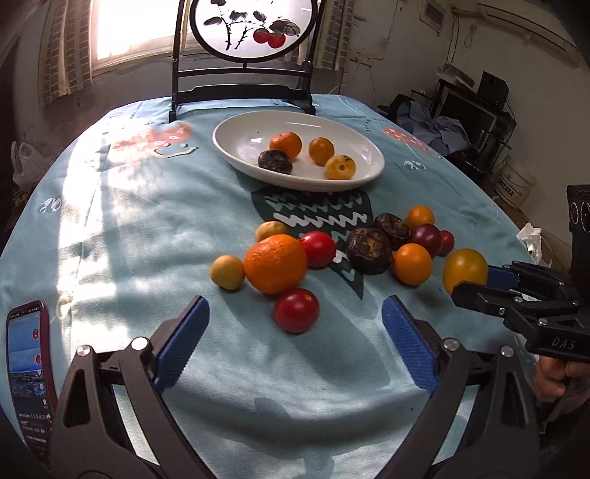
Along the camera's viewing axis, the spot at pixel [149, 180] is 237 mm out.
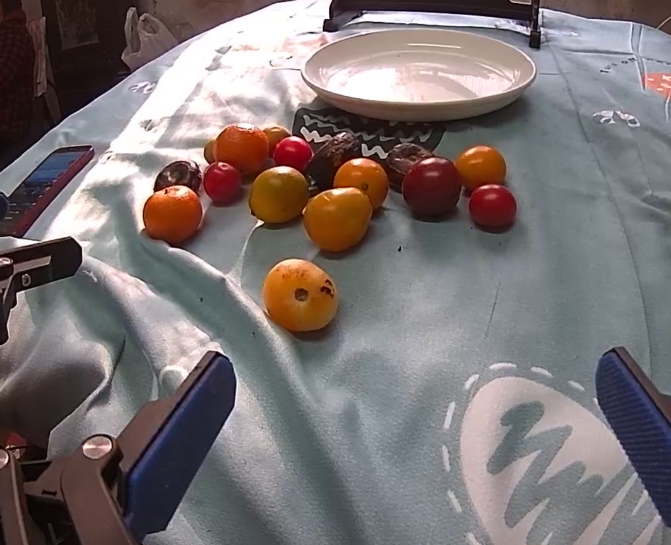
Along the camera's viewing axis, the spot at pixel [482, 464] is 155 mm out.
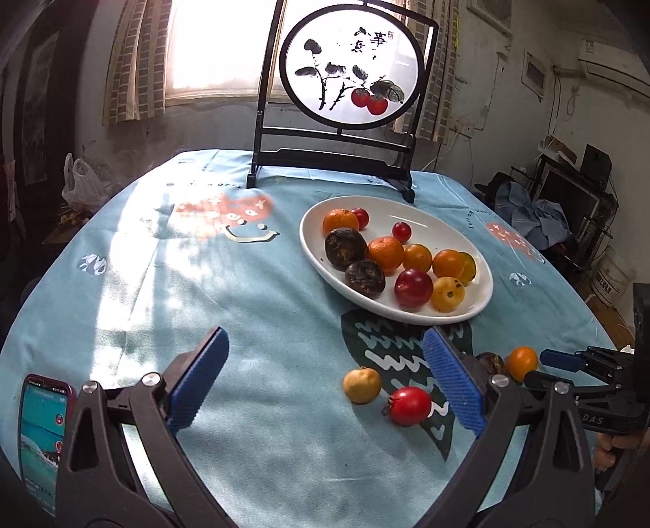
Along the camera's viewing axis, the spot at pixel [292, 116] is 992 mm out.
